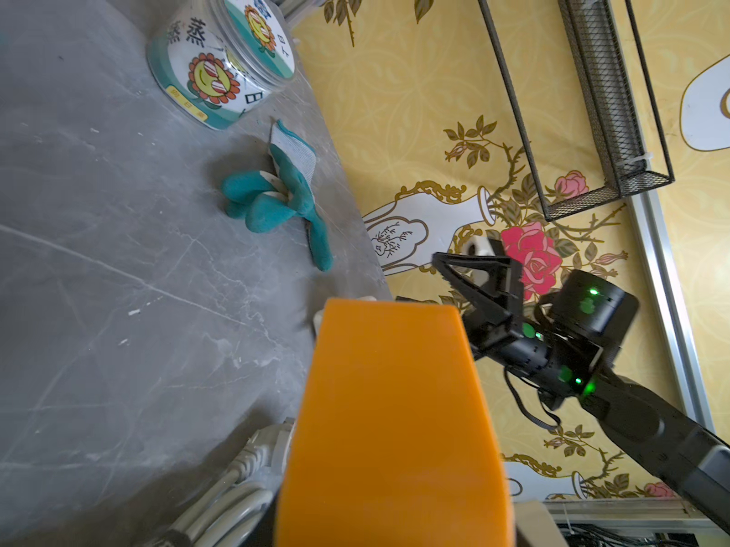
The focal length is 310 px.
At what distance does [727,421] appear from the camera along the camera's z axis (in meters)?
0.473

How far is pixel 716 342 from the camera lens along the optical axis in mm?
447

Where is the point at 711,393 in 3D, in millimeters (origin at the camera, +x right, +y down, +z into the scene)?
(563, 183, 469)

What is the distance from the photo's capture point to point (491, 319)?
24.6 centimetres

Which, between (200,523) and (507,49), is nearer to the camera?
(200,523)

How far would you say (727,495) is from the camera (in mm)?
217

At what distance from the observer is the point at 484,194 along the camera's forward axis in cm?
51.0

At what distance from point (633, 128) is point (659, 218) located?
0.410 ft

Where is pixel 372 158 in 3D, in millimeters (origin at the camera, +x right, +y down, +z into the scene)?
(16, -200, 561)

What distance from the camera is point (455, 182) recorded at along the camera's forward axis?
521 millimetres

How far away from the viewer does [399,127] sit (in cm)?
52.9

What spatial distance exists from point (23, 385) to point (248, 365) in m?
0.123

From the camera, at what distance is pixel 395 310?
0.093 metres

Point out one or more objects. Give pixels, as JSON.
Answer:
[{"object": "strip", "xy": [391, 417]}]

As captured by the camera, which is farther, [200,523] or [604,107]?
[604,107]

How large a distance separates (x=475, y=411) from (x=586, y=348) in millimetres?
289

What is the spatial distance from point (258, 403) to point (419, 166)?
1.431 ft

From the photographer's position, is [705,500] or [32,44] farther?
[705,500]
